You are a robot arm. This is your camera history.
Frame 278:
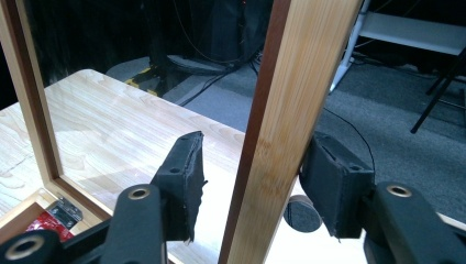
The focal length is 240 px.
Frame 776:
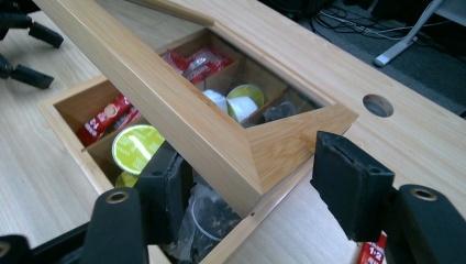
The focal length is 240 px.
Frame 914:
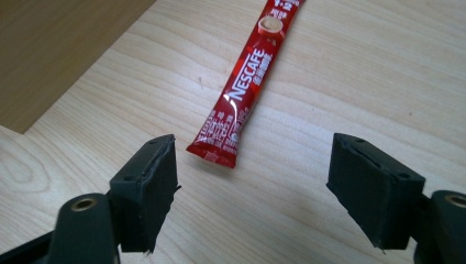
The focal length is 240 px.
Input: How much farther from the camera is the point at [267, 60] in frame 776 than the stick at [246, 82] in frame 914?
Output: 0.15 metres
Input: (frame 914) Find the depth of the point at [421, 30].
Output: 0.16 metres
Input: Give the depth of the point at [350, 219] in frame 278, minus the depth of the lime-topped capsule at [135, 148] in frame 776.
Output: -0.14 metres
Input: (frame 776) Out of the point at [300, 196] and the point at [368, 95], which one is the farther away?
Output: The point at [368, 95]
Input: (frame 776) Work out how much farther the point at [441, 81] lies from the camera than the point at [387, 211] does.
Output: 1.41 metres
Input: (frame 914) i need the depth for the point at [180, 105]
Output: 0.15 metres
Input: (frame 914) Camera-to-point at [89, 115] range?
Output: 0.15 metres
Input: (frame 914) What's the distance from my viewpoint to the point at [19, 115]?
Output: 0.14 metres
